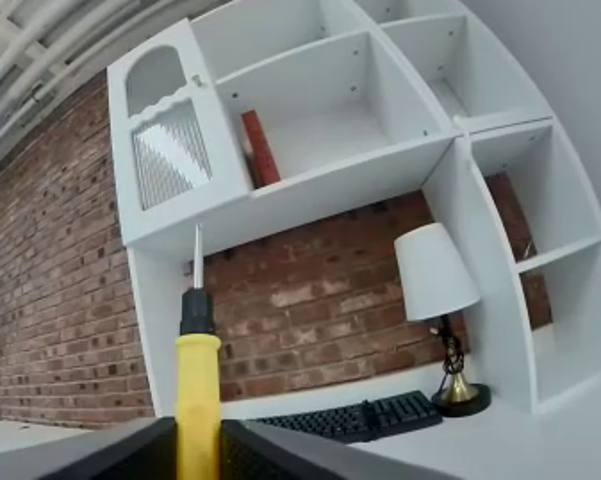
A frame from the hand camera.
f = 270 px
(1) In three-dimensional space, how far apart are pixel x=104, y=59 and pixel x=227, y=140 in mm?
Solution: 1308
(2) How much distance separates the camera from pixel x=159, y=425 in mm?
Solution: 74
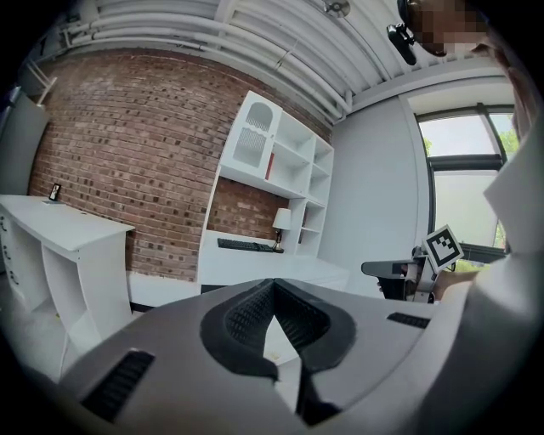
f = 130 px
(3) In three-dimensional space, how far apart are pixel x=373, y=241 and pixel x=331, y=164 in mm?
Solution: 867
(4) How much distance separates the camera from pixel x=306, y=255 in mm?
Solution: 1217
